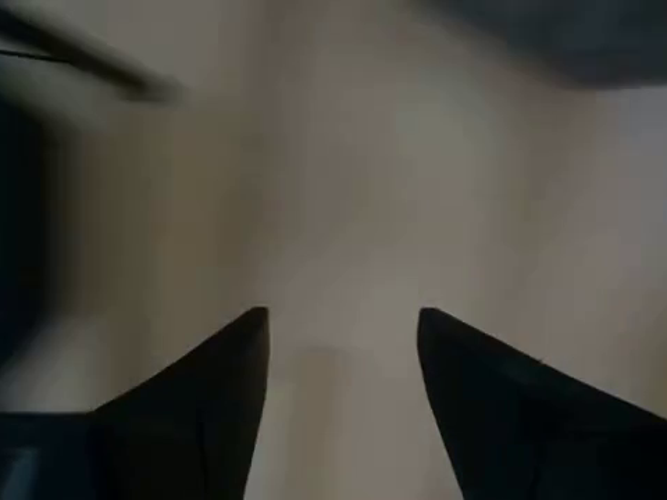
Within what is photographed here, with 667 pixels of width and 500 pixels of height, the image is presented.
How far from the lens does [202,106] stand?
21.0 centimetres

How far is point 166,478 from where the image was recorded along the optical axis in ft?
0.147

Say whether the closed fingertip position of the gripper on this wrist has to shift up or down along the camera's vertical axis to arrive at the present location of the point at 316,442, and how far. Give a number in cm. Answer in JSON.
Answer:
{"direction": "down", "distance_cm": 8.4}

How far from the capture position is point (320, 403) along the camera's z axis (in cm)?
23.7

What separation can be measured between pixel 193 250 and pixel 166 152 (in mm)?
50

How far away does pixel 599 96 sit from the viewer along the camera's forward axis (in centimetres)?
20.9

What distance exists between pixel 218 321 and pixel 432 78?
157 millimetres

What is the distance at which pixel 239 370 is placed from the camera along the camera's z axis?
7.4 centimetres

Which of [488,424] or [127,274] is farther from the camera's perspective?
[127,274]

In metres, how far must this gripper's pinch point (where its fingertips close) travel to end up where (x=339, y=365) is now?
0.130

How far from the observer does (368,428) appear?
0.239 metres

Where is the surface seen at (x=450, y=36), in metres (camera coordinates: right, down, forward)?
(0.052, -0.096, 0.205)

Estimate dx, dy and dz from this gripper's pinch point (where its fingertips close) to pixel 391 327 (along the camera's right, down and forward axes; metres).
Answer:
(0.024, 0.019, 0.119)

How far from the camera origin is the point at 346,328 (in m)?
0.229

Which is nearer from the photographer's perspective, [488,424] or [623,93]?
[488,424]

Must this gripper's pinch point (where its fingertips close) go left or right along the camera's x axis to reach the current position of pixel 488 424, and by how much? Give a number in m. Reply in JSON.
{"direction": "right", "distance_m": 0.021}

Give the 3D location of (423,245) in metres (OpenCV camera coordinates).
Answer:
(0.043, -0.002, 0.222)

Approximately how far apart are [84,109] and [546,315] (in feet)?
0.813

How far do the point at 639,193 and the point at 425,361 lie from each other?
0.176 m

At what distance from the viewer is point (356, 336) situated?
0.230 metres

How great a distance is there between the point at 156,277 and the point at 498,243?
170 mm

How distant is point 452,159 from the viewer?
8.44 inches

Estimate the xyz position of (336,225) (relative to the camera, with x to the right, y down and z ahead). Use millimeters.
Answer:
(1, -12, 220)

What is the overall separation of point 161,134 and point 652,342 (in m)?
0.263
